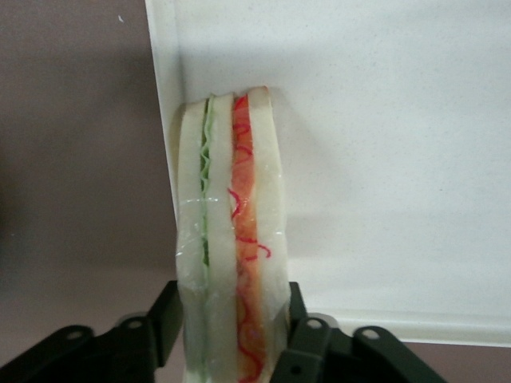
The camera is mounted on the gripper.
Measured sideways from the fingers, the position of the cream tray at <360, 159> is 0.073m to the right.
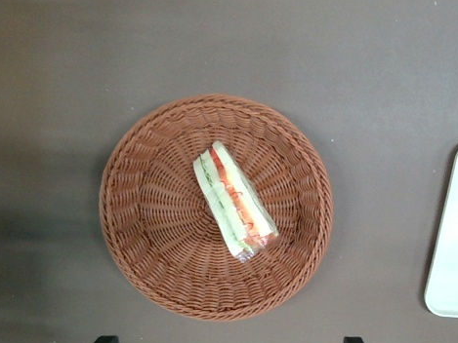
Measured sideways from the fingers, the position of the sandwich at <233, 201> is 0.019m to the left.
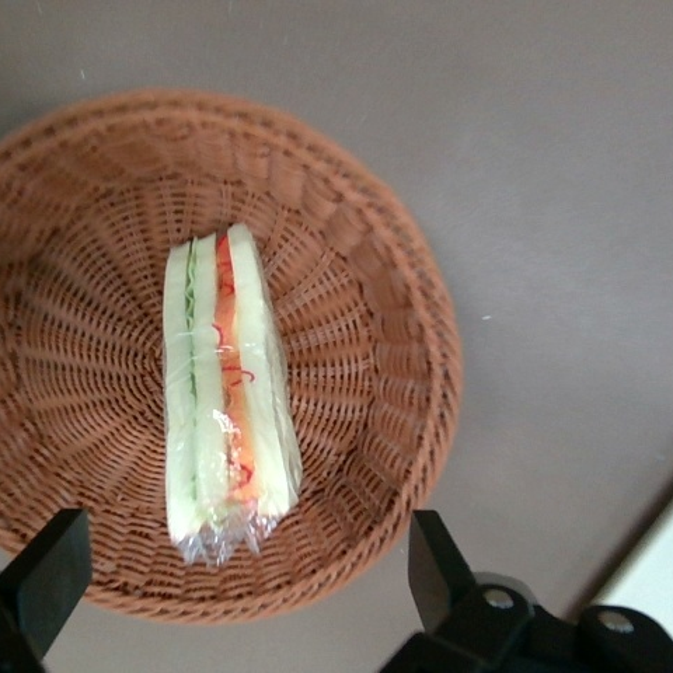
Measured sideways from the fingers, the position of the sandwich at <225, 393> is 0.018m to the left.
